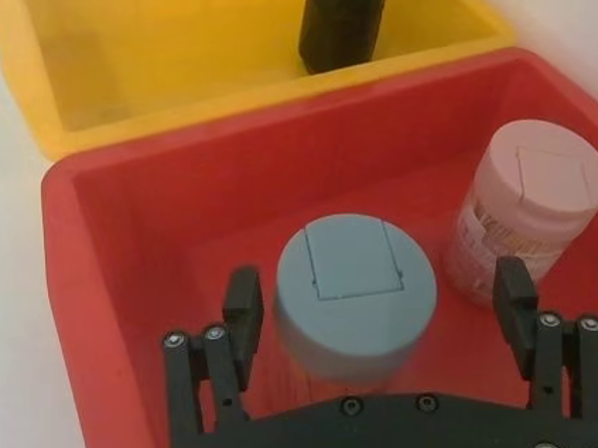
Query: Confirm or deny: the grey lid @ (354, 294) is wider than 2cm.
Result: Yep
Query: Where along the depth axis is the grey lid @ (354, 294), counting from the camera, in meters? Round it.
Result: 0.17
